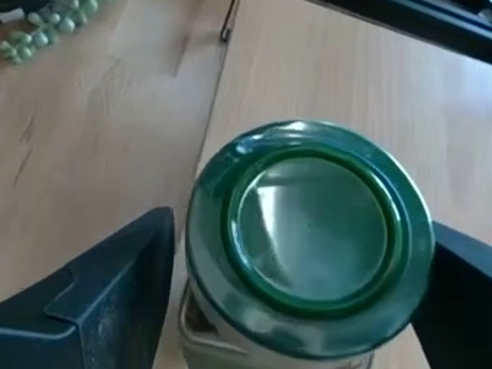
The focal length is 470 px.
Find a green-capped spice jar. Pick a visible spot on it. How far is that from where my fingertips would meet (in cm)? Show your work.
Where the fingertips would meet: pixel (286, 225), depth ≈ 10.9 cm
Green-capped spice jar: pixel (310, 236), depth ≈ 8.3 cm
Forward = object depth - fingertip depth = 8.3 - 10.9 = -2.6 cm
Right of the fingertips ≈ 0.2 cm
Down from the fingertips ≈ -0.2 cm
Distance = sqrt(forward^2 + right^2 + down^2) = sqrt((-2.6)^2 + 0.2^2 + (-0.2)^2) = 2.6 cm
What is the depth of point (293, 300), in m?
0.078
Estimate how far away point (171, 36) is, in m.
0.288
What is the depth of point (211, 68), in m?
0.284
